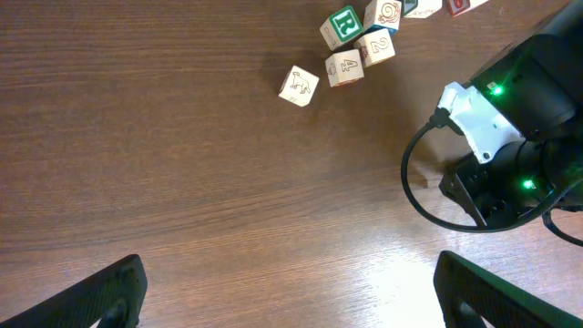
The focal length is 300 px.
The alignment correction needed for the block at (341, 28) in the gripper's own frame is 5.1 cm to the right and 6.4 cm up.
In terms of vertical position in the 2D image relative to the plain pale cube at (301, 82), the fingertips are further down.
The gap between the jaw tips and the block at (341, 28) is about 28.1 cm.
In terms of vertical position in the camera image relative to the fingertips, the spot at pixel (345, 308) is further down.
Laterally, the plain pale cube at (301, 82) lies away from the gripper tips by 0.9 cm to the right.
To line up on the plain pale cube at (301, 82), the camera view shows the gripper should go up.
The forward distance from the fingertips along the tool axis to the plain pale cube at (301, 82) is 23.9 cm.
